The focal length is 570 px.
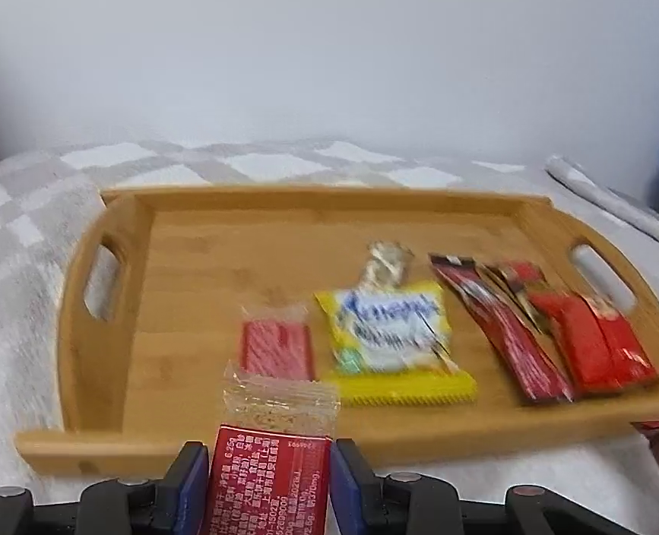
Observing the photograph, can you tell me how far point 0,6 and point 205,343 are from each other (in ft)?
1.746

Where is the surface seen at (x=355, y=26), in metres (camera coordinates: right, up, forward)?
(0.035, 0.280, 0.618)

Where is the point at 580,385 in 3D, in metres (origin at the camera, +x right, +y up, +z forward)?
(0.137, -0.061, 0.281)

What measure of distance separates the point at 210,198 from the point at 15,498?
0.360 metres

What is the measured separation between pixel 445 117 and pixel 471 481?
530mm

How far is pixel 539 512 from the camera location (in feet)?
0.284

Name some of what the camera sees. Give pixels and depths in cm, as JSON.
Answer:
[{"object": "small red packet", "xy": [277, 348], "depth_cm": 29.2}, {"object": "yellow packet", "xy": [387, 333], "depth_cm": 29.7}, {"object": "bamboo tray", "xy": [201, 264], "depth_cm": 36.7}, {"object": "red pack", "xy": [600, 344], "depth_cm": 28.9}]

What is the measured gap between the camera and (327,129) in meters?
0.685

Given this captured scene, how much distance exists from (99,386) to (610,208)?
556 millimetres

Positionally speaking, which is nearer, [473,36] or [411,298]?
[411,298]

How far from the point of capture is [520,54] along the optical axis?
65.0cm

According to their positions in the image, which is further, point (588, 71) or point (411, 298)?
point (588, 71)

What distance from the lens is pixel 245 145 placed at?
0.636 meters

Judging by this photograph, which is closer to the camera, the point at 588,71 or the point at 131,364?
the point at 131,364

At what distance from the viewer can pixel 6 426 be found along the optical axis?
9.73 inches

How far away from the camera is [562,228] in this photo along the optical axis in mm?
430

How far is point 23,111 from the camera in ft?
2.019

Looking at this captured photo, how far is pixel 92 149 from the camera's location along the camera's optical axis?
0.599 m
